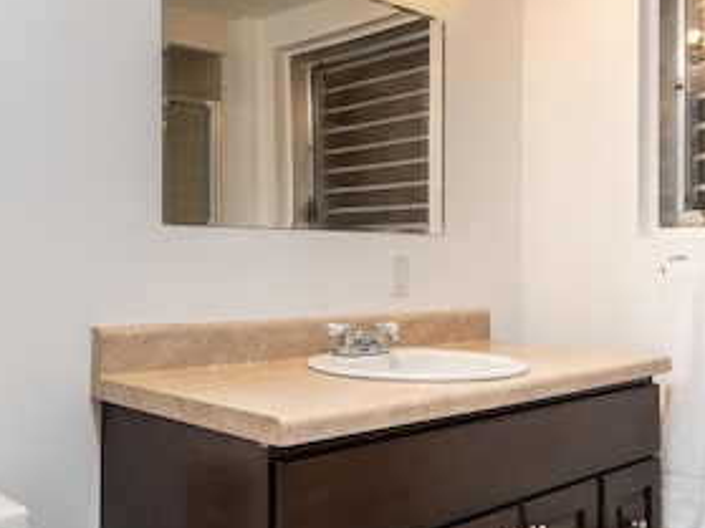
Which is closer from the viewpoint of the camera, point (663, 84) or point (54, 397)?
point (54, 397)

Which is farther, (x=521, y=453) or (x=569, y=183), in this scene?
(x=569, y=183)

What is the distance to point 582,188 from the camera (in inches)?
90.9

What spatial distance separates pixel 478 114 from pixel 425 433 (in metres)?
1.27

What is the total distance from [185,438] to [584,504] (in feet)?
2.91

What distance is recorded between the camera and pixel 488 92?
2.34m

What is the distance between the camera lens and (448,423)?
1351 millimetres

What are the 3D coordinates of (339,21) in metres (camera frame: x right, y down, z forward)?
(-0.03, -0.62, 1.94)

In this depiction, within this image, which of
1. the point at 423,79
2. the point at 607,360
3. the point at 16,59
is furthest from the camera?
the point at 423,79

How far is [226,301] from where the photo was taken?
1711 mm

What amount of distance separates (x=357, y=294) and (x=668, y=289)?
832mm

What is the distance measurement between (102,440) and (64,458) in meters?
0.08

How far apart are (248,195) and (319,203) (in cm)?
22

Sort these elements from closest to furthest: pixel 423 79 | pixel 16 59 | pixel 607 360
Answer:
1. pixel 16 59
2. pixel 607 360
3. pixel 423 79

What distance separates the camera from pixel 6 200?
1387 mm

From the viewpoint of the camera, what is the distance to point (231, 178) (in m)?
1.72

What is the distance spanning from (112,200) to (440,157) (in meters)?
1.00

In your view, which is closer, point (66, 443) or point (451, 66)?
point (66, 443)

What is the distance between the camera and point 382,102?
80.4 inches

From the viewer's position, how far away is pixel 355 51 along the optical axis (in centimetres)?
198

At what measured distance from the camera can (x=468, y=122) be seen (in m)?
2.27

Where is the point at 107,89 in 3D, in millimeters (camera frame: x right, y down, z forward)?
(-490, -349, 1526)

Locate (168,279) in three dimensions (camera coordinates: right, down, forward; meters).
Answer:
(-0.39, 0.03, 1.62)
